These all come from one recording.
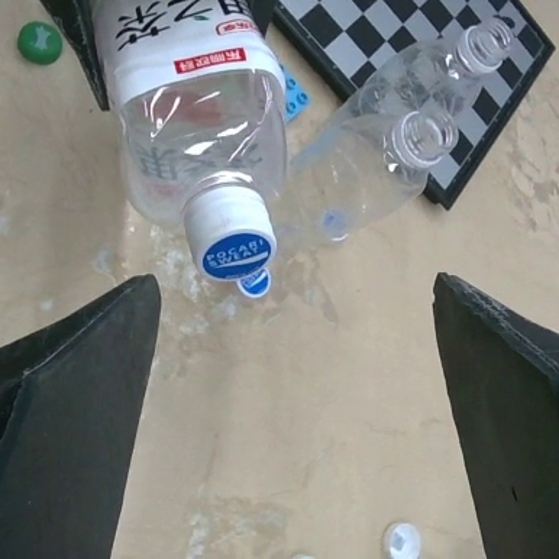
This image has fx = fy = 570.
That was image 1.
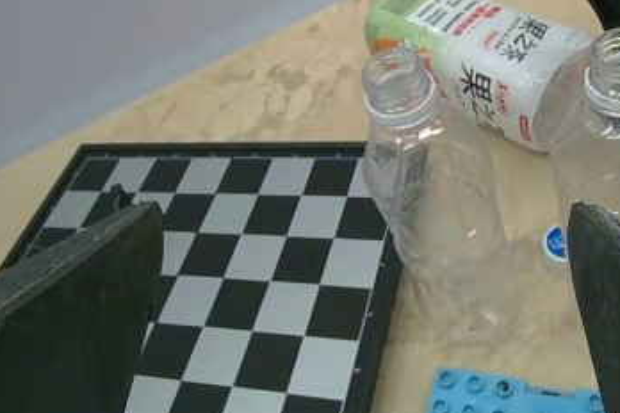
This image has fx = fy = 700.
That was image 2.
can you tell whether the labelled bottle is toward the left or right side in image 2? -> right
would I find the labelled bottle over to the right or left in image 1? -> left
